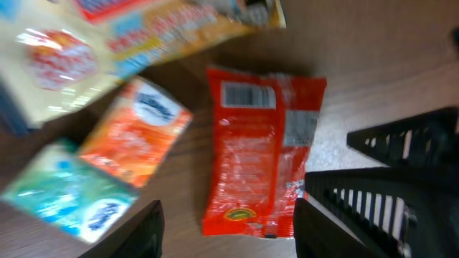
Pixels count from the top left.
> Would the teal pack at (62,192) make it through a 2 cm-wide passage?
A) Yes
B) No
B
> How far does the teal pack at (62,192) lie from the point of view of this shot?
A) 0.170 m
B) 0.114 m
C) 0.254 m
A
